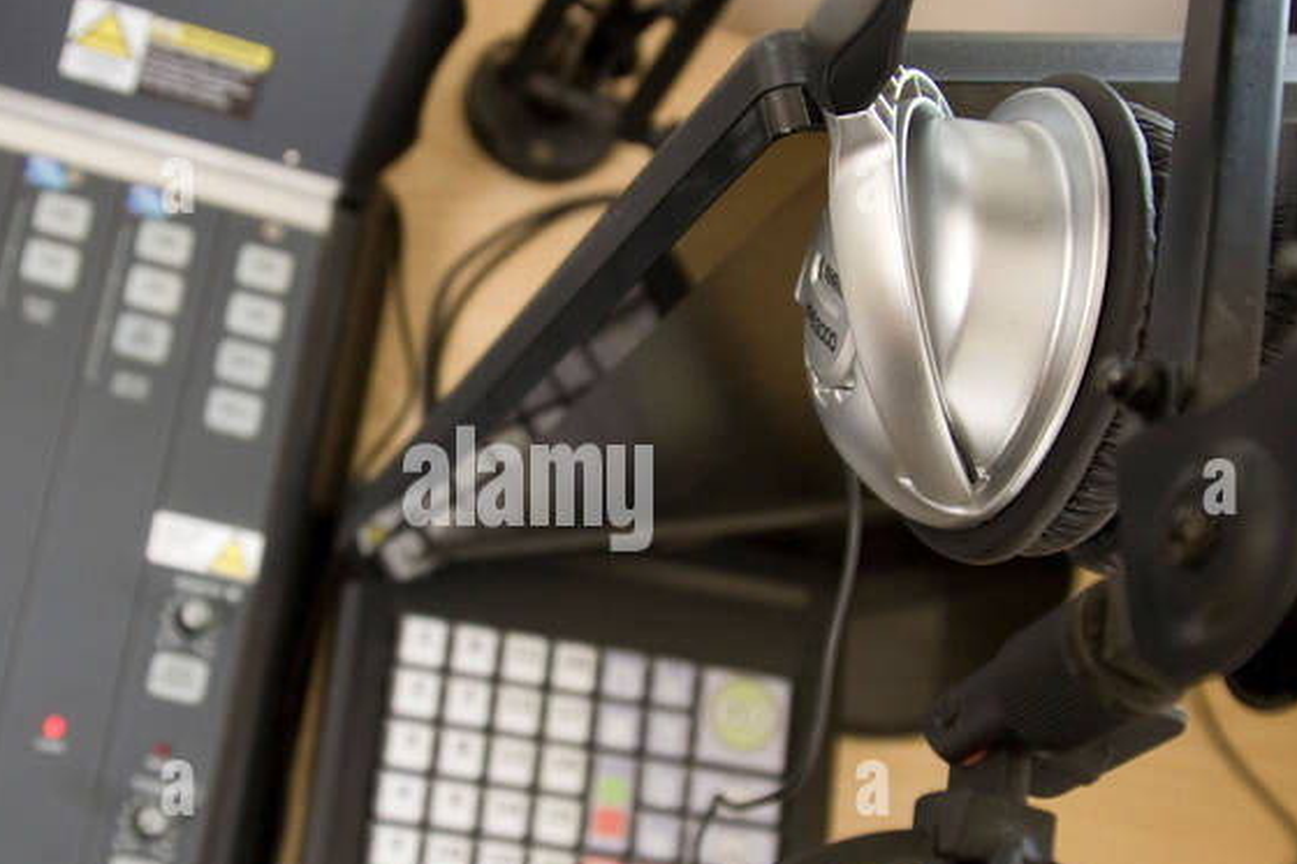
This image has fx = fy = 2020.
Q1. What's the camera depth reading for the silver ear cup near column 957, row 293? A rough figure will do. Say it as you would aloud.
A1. Fifteen inches.

